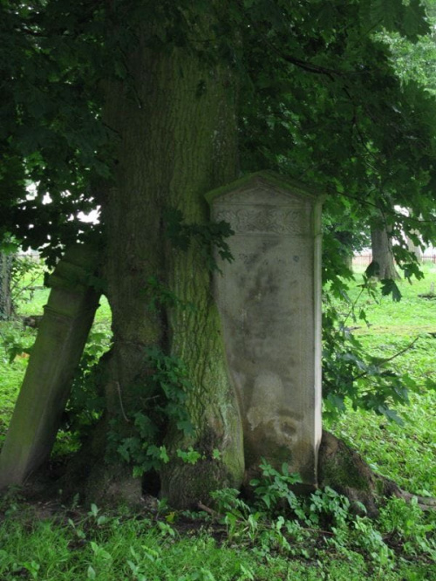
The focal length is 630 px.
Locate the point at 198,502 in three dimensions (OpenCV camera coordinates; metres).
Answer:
(-0.12, 1.35, 4.01)

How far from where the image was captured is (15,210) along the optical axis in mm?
4738

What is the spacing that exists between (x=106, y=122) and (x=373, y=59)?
2.02 m

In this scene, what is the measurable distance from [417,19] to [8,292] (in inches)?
372

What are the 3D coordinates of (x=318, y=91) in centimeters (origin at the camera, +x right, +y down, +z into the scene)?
(86, -170, 538)

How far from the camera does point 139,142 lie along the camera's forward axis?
417 cm

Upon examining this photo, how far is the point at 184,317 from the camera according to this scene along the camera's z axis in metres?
4.12

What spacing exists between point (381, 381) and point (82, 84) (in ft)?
10.1

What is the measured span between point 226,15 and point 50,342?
2515 millimetres

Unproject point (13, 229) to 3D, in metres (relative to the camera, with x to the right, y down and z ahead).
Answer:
(-1.54, -0.46, 4.74)

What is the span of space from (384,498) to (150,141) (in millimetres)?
2930

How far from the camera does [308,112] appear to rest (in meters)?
5.18

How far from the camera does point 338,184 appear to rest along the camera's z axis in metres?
5.31

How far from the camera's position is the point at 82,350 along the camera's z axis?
178 inches

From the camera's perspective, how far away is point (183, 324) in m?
4.12

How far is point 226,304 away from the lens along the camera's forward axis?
4.27 metres

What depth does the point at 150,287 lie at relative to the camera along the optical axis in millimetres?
4062

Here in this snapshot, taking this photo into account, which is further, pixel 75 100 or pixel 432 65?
pixel 432 65

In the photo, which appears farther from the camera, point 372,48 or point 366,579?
point 372,48

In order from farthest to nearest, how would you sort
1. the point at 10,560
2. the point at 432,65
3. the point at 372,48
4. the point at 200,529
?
the point at 432,65
the point at 372,48
the point at 200,529
the point at 10,560

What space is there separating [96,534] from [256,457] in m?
1.23

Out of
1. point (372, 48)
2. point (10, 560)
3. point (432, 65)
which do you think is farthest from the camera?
point (432, 65)

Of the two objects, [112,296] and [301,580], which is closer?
[301,580]
